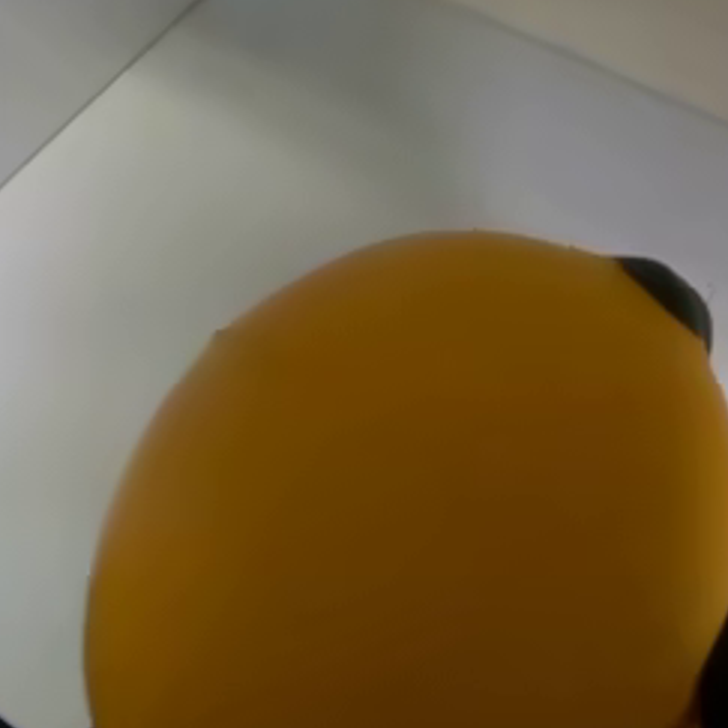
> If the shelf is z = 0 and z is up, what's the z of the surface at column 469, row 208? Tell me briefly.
It's 0.0 inches up.
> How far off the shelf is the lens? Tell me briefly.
The camera is at 7.2 inches.
